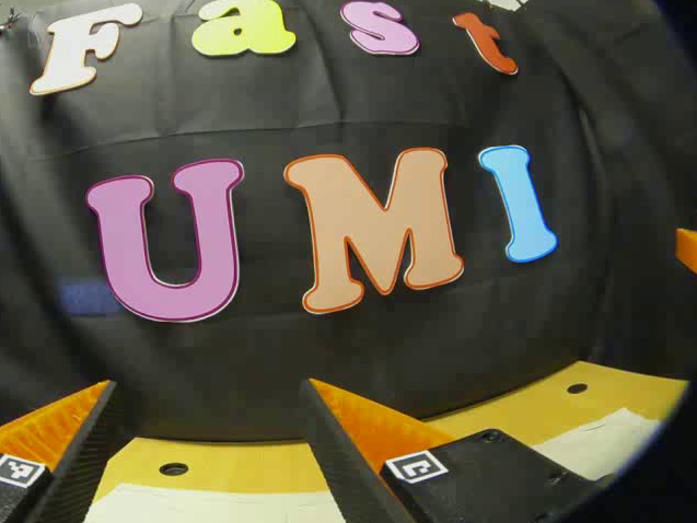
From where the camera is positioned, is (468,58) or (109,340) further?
(468,58)

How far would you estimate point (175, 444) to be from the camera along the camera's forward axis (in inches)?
23.68

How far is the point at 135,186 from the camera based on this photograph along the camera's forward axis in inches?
20.65

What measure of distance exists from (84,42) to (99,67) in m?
0.111

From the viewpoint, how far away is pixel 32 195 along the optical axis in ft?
1.531

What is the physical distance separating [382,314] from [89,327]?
0.575 meters

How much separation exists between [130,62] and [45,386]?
2.755 ft

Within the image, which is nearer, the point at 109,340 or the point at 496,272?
the point at 109,340

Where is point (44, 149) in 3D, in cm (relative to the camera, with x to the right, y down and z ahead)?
(-59.0, -25.8, 46.9)

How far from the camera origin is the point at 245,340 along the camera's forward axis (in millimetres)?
612

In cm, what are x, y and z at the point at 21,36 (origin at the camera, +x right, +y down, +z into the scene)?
(-74.3, -66.0, 40.2)

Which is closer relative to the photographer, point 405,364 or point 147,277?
point 147,277

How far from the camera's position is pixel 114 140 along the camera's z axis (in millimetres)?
503

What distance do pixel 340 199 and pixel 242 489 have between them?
600mm

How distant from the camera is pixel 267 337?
24.66 inches

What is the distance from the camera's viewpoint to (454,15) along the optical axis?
0.759 metres

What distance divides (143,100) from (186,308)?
0.467 meters

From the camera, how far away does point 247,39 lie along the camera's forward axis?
55.7 cm

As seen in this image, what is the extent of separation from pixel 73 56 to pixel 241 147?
493 millimetres

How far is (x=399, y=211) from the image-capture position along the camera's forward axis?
67.1 cm

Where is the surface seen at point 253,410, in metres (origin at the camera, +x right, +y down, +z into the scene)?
(-0.164, 0.347, 0.638)
